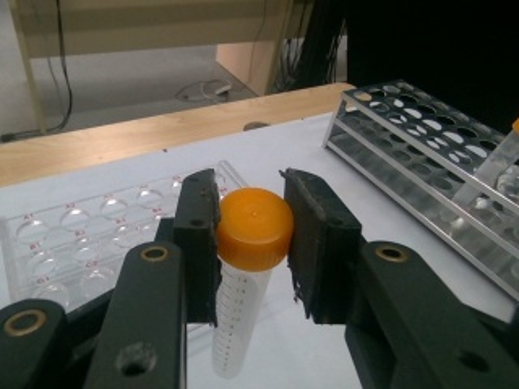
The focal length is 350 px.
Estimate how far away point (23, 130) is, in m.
1.524
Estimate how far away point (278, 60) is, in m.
1.741
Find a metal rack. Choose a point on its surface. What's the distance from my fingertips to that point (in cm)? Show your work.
Where the fingertips would meet: at (245, 200), depth ≈ 11.2 cm
Metal rack: at (412, 143), depth ≈ 32.2 cm
Ahead = object depth - fingertip depth = 32.2 - 11.2 = 21.0 cm
Right of the fingertips ≈ 17.3 cm
Down from the fingertips ≈ -4.9 cm
Distance = √(ahead² + right² + down²) = √(21.0² + 17.3² + (-4.9)²) = 27.6 cm
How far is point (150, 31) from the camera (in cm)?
142.2
